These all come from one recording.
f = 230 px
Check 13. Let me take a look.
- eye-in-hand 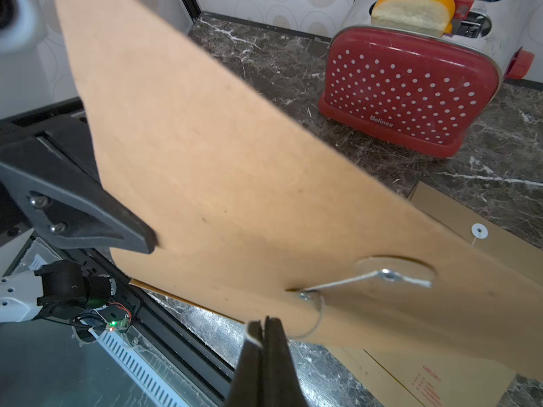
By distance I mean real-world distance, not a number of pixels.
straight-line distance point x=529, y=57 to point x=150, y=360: 788 mm
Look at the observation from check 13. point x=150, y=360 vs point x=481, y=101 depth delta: 128 mm
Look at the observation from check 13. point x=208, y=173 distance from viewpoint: 66 mm
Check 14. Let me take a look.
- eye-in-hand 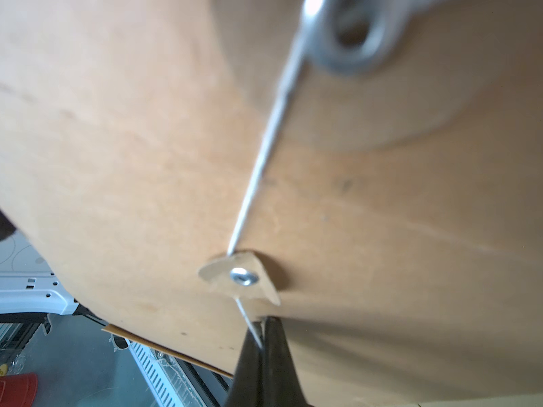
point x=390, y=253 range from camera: 52 mm
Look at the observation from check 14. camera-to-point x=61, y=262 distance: 98 mm
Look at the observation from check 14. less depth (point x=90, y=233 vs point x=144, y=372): Point x=90, y=233
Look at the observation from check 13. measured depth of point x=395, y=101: 385 mm
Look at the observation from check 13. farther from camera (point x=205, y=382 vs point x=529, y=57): Point x=205, y=382
